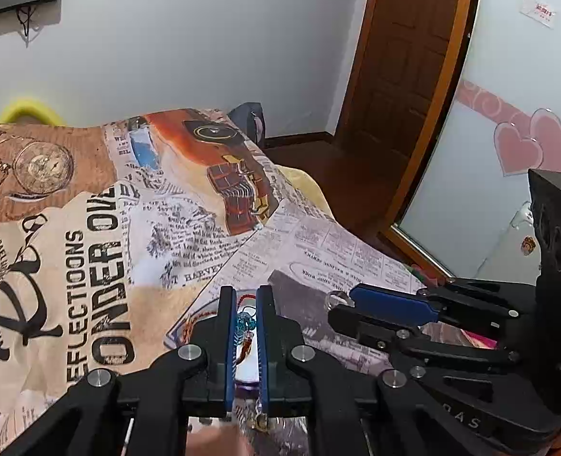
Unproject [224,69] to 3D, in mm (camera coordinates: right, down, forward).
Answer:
(-286, -857, 1414)

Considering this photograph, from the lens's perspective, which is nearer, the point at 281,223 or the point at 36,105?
the point at 281,223

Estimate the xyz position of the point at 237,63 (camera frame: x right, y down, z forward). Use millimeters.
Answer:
(-220, -911, 1442)

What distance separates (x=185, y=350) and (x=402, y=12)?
2163 mm

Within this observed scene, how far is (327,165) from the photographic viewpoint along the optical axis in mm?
2043

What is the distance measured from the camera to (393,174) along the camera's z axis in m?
1.943

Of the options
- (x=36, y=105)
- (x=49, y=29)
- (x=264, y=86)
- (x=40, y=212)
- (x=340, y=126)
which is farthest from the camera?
(x=340, y=126)

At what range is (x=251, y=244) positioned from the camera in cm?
37.9

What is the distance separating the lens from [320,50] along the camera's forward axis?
1747 millimetres

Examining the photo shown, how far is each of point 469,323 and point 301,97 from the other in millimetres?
2017

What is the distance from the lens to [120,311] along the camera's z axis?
0.791ft

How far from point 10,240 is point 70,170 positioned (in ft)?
0.648

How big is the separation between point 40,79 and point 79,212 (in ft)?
3.559

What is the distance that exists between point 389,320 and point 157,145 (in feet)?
2.082

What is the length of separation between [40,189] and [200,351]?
20.34 inches

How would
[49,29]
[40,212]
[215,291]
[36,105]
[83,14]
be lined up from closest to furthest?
[215,291]
[40,212]
[49,29]
[83,14]
[36,105]

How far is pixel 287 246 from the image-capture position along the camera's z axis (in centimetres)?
38.2

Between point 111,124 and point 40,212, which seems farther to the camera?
point 111,124

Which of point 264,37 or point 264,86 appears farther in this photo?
point 264,86

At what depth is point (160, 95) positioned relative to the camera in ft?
4.168

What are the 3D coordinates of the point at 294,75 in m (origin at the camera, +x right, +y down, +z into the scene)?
(0.111, -0.993, 1.751)

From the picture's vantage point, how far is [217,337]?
0.288 ft

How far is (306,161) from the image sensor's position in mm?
2009
